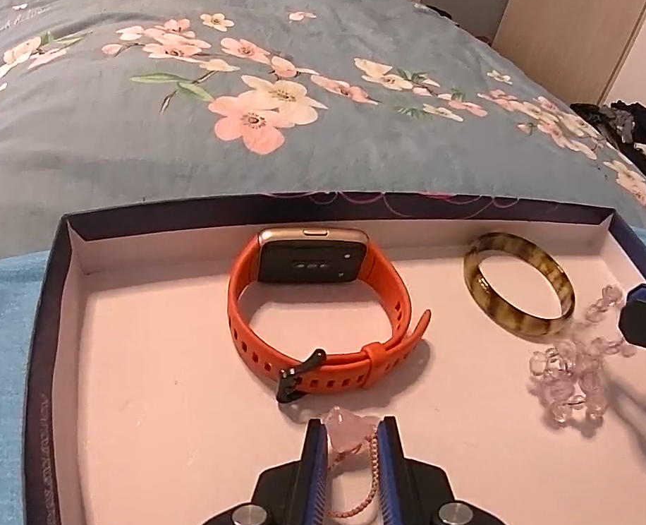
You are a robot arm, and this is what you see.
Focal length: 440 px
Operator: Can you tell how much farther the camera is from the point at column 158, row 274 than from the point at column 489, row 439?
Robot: 0.024 meters
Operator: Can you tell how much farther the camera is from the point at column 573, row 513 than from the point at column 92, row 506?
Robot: 0.020 meters
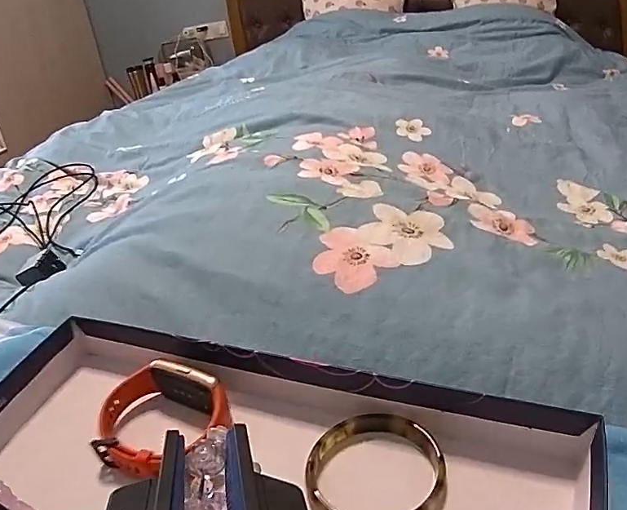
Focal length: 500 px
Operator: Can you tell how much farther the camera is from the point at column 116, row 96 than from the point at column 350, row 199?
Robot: 2.169 meters
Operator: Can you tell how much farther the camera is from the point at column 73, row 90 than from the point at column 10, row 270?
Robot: 1.849 meters
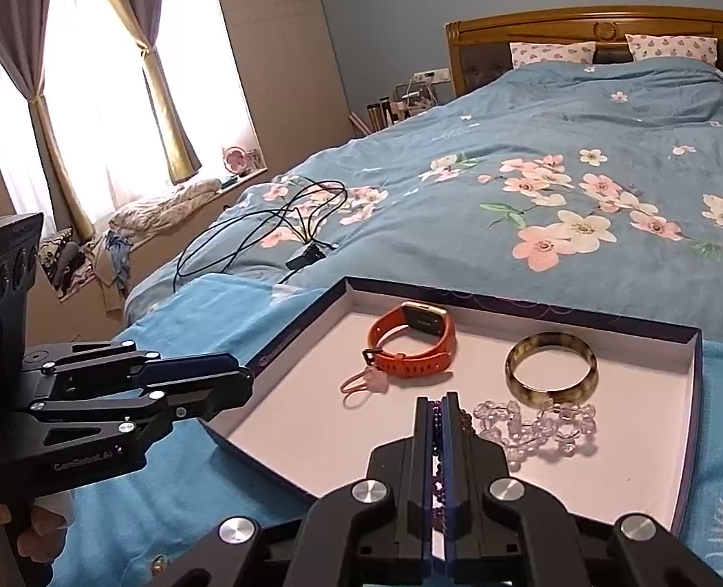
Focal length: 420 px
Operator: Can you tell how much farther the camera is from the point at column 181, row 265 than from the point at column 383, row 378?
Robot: 0.709 meters
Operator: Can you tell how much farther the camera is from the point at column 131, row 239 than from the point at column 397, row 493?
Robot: 1.928 meters
